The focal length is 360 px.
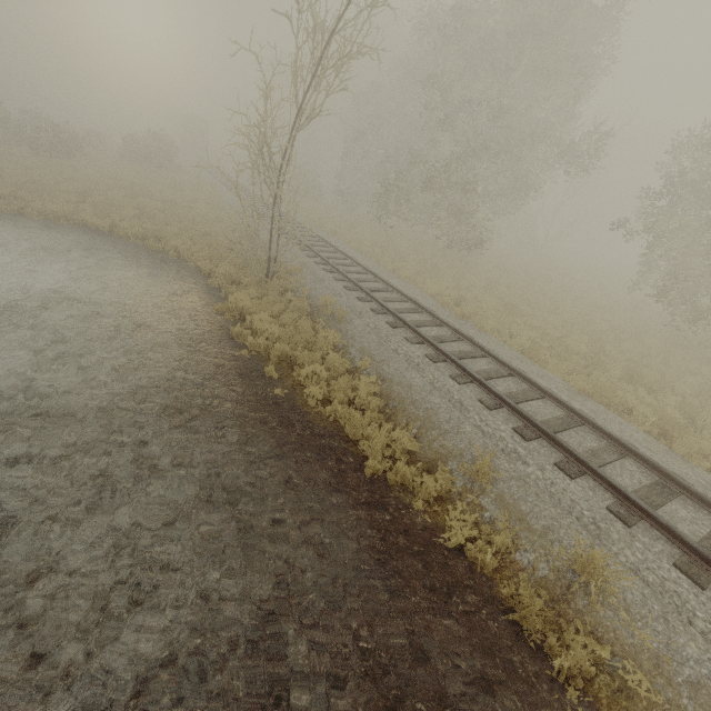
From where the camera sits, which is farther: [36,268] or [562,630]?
[36,268]

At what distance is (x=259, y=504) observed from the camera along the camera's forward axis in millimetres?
5516

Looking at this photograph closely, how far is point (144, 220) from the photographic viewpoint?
16.6m

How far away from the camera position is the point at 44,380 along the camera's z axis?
698 centimetres

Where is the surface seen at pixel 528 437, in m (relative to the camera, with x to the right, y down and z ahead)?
(3.45, 1.63, 7.09)

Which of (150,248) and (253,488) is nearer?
(253,488)

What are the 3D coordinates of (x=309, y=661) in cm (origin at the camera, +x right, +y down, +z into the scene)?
(-51, 341, 396)

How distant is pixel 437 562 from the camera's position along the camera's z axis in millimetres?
5234

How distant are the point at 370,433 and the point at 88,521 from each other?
178 inches

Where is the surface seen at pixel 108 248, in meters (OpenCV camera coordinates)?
(-9.65, -4.19, 13.88)

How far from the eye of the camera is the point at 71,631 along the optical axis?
3805mm

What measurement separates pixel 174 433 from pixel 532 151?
69.5 ft

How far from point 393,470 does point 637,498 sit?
13.2 feet

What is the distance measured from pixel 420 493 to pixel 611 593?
268 cm

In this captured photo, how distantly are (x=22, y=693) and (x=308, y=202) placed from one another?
113 ft

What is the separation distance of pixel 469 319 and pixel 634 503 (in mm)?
8226

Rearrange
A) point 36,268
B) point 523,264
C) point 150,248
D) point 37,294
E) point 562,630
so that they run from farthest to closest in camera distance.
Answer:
point 523,264
point 150,248
point 36,268
point 37,294
point 562,630

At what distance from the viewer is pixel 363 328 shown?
10625 millimetres

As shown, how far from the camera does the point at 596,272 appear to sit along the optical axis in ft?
102

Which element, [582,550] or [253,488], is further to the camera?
[253,488]

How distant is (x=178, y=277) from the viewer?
1272 centimetres

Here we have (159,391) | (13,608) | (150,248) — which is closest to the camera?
(13,608)

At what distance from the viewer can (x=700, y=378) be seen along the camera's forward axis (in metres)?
12.9
